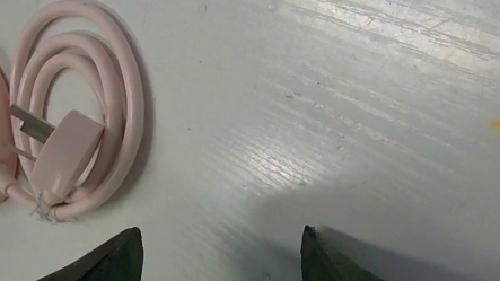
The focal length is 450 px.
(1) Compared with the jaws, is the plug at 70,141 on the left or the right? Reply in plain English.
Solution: With the gripper as reference, the plug at 70,141 sits to the left.
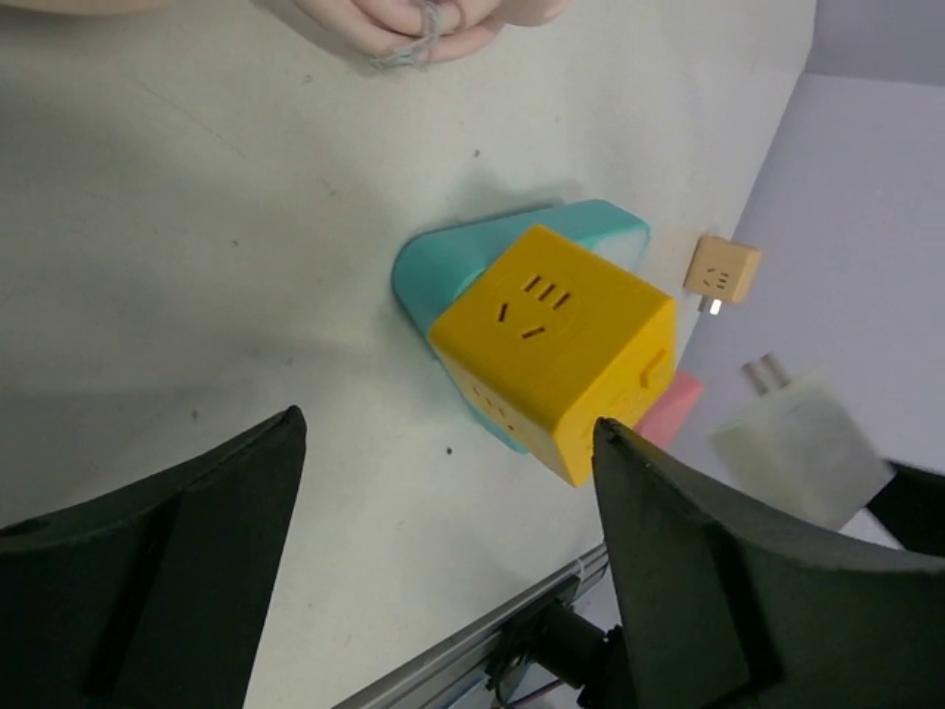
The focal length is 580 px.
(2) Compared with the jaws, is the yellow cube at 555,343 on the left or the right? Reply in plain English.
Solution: With the gripper as reference, the yellow cube at 555,343 sits to the right.
